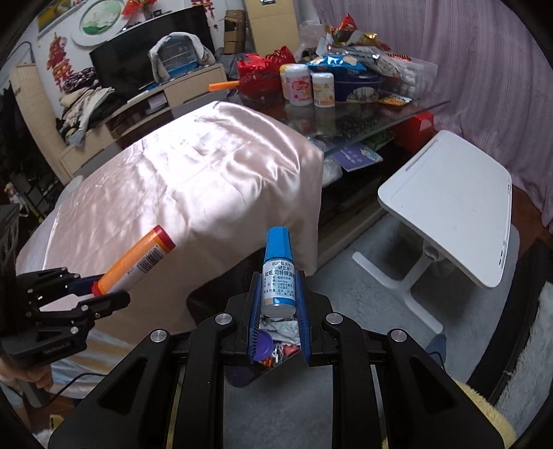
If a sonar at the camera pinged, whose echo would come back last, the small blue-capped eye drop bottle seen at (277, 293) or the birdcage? the birdcage
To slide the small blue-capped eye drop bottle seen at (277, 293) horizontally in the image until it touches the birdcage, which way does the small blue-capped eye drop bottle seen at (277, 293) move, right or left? left
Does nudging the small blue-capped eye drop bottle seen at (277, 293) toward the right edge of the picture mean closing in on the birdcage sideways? no
